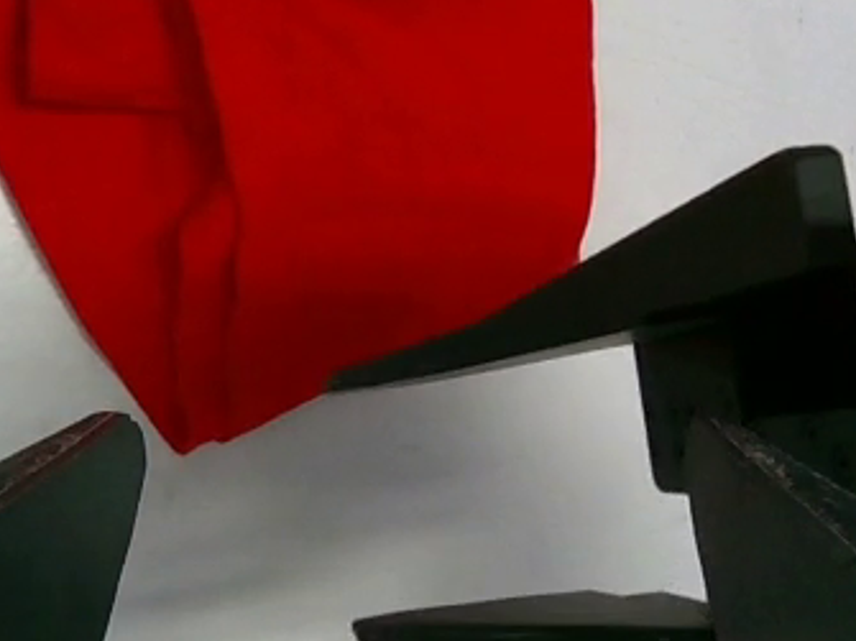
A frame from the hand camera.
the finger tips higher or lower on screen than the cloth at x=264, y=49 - Lower
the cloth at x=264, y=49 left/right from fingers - Left by 5cm
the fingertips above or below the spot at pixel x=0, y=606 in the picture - Above
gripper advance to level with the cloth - 16cm
